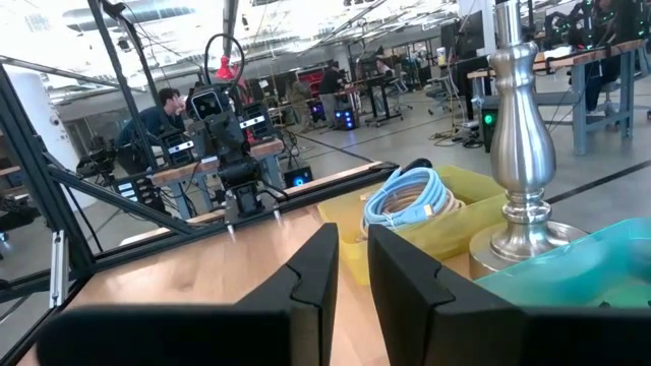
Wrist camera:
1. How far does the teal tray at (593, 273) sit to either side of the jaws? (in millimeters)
Right 240 mm.
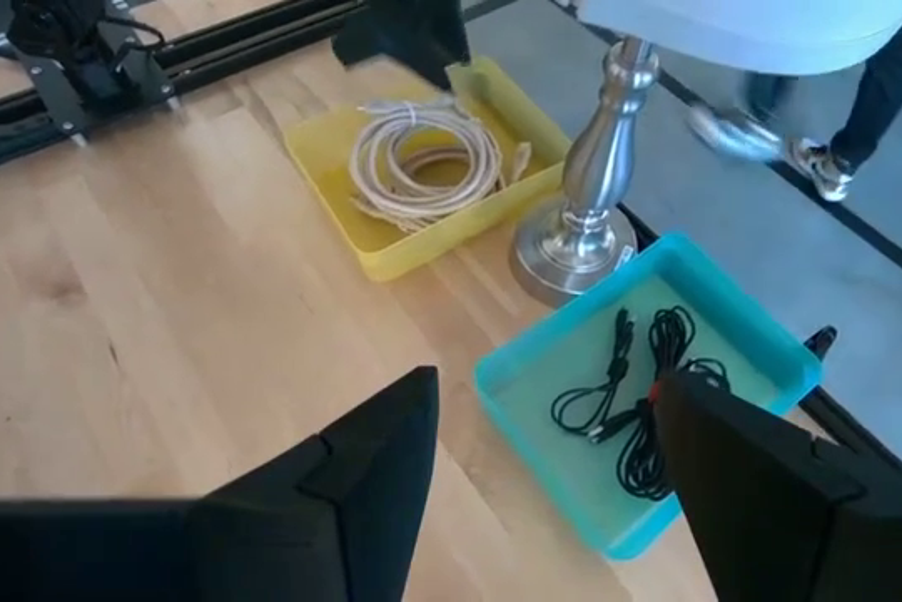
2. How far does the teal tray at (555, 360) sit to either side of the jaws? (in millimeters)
Right 39 mm.
